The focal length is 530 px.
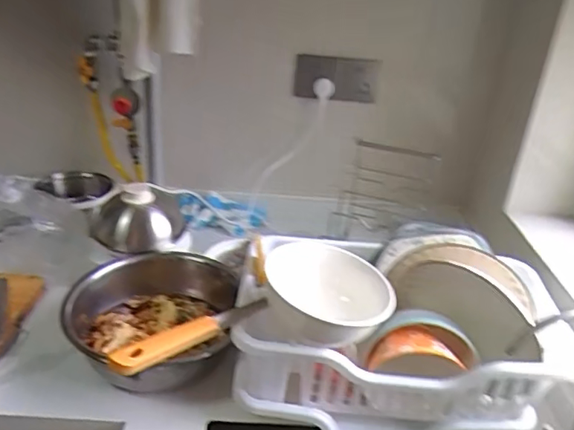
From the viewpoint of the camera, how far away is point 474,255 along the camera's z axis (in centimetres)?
69.7

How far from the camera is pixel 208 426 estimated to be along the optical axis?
27.52 inches

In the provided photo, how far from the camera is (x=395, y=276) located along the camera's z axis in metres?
0.76

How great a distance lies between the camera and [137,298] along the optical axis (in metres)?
0.85

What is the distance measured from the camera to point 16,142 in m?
1.08

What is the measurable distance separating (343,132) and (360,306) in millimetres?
513

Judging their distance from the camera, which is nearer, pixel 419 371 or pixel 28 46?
pixel 419 371

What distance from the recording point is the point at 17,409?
0.69 metres

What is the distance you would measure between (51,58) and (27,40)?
2.24 inches

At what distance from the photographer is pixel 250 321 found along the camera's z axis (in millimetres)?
648

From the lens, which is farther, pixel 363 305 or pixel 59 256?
pixel 59 256

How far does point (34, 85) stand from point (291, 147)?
1.716 ft

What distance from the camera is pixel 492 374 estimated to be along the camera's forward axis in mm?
623

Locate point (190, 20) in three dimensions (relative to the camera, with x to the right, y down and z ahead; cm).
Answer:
(-14.9, -30.2, 82.2)

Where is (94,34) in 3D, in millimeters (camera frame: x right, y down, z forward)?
(-334, -314, 919)

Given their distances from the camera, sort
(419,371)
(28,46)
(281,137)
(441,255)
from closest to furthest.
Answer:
(419,371) < (441,255) < (28,46) < (281,137)

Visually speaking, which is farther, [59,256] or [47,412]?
[59,256]

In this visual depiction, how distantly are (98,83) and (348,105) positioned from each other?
47.5 cm

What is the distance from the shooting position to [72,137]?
1.06m

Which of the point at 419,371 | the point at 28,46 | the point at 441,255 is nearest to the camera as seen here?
the point at 419,371

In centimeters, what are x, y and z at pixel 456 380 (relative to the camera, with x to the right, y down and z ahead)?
(19.9, 19.6, 63.3)

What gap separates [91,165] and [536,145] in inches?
33.96

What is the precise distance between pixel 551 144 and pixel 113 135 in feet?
2.71
